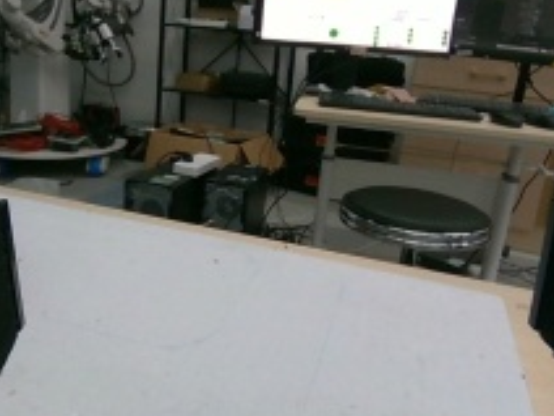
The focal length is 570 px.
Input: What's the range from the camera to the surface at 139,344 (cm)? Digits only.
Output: 35.9
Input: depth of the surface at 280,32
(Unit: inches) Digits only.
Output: 70.6
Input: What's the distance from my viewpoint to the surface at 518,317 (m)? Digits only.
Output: 0.474
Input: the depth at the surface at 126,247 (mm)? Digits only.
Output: 504
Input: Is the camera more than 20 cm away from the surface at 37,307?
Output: yep
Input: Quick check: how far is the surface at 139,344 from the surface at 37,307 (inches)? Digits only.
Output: 3.3
